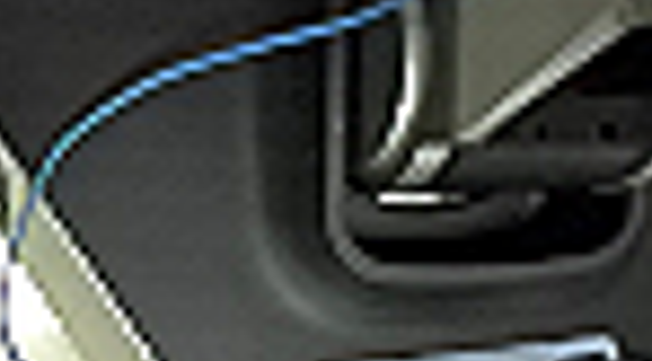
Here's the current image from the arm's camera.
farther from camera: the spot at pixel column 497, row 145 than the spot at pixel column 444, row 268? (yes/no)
no

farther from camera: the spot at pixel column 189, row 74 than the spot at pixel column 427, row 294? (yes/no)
no

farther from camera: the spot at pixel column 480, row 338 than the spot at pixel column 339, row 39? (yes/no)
yes

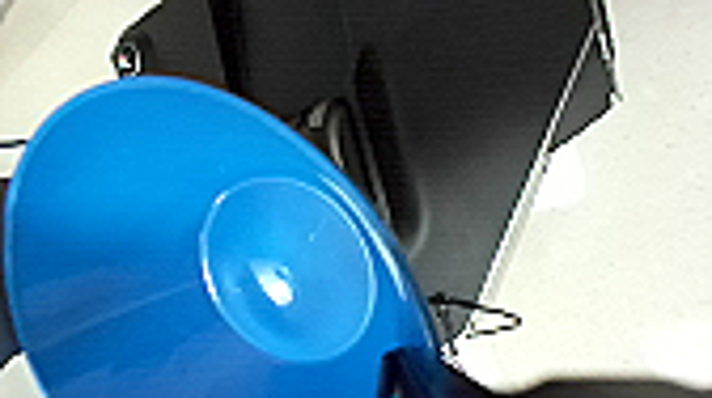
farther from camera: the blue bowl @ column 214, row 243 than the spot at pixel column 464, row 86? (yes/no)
no

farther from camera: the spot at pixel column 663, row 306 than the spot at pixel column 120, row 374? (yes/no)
yes

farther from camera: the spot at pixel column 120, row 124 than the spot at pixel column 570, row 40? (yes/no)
no

